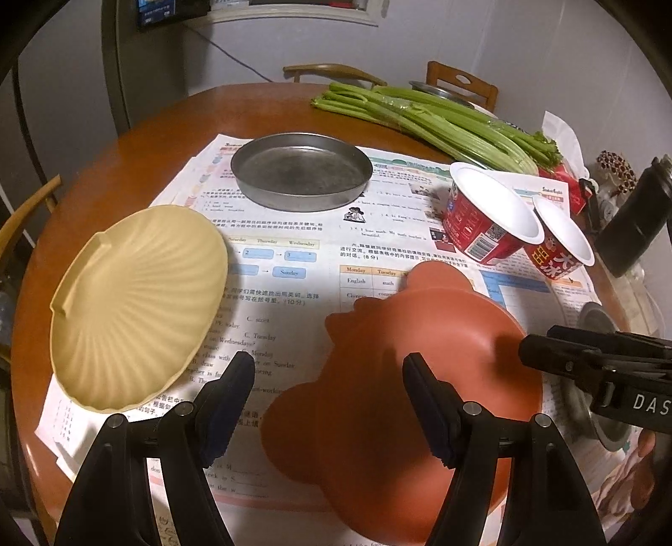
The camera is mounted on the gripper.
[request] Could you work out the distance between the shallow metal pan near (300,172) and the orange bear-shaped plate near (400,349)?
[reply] ~19.9 centimeters
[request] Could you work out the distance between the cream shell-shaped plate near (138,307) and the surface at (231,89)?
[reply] ~60.4 centimeters
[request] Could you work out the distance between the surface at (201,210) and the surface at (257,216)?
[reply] ~5.4 centimeters
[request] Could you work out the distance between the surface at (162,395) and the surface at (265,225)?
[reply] ~14.7 centimeters
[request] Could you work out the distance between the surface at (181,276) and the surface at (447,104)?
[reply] ~52.8 centimeters
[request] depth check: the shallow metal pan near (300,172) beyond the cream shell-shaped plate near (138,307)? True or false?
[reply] true
